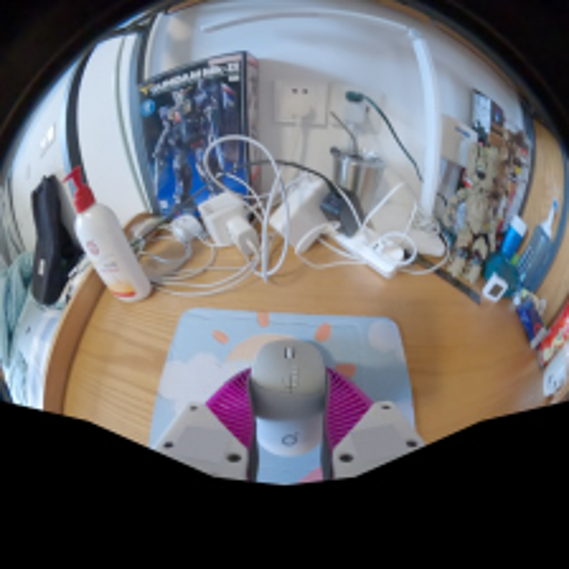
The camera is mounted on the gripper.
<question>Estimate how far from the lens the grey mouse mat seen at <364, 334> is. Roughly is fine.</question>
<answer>23 cm</answer>
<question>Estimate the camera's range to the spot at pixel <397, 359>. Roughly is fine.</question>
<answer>21 cm</answer>
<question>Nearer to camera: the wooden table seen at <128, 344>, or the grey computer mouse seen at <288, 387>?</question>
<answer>the grey computer mouse</answer>
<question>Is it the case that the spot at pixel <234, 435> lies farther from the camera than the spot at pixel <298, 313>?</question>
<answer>no</answer>
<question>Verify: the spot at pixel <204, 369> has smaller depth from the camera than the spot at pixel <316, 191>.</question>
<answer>yes</answer>
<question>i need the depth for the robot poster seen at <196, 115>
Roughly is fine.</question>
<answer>23 cm</answer>
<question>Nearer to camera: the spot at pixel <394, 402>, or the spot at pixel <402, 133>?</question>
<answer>the spot at pixel <394, 402></answer>
